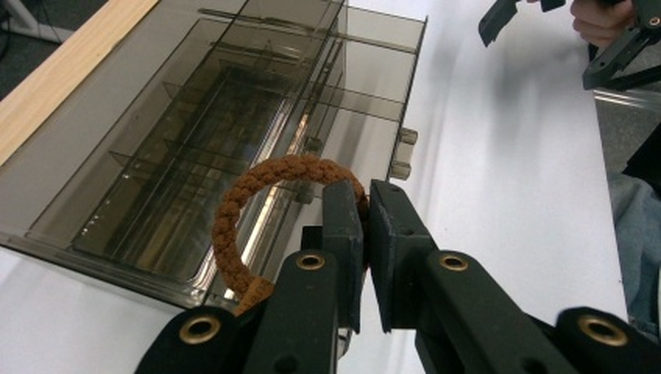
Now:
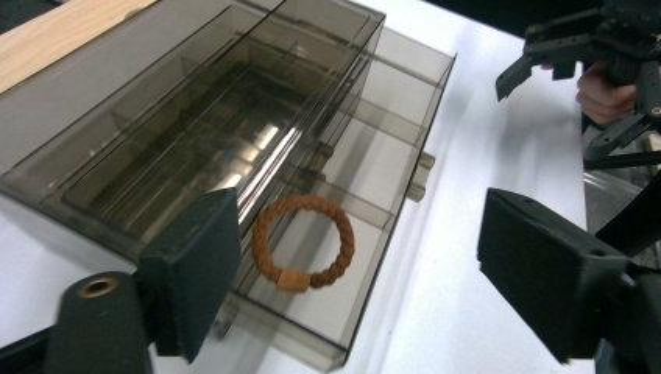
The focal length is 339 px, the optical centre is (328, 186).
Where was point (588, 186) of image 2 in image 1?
[623, 108]
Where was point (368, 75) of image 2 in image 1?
[346, 58]
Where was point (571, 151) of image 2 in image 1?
[577, 84]
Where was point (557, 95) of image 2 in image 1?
[554, 26]
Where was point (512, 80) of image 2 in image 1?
[496, 21]
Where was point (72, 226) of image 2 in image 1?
[90, 272]
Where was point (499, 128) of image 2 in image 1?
[496, 77]
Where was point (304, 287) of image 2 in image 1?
hidden
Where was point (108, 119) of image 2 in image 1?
[109, 158]
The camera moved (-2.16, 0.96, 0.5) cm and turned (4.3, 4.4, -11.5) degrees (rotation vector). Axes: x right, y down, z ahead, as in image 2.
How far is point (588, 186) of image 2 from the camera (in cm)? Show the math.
In image 1: (623, 108)
Lens distortion: small
With the camera's turn undone = (623, 108) rotated by (-4.3, -4.4, 11.5) degrees = (584, 192)
Disparity in y = 192 − 186 = 6 px, too small to triangulate
Depth ≈ 130.1 cm
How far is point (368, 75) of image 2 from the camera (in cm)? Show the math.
In image 1: (346, 58)
Lens distortion: small
With the camera's turn undone = (346, 58) rotated by (-4.3, -4.4, 11.5) degrees = (342, 90)
Disparity in x = 342 − 368 = -26 px
Pixels from centre = 342 − 328 = 14 px
Depth = (focal length × move right − pixels from centre × move ahead) ÷ disparity = (339 × (-2.16) − 14 × 0.5) ÷ (-26) = (-732.24 − 7) ÷ (-26) = -739.24 ÷ (-26) = 28.4 cm
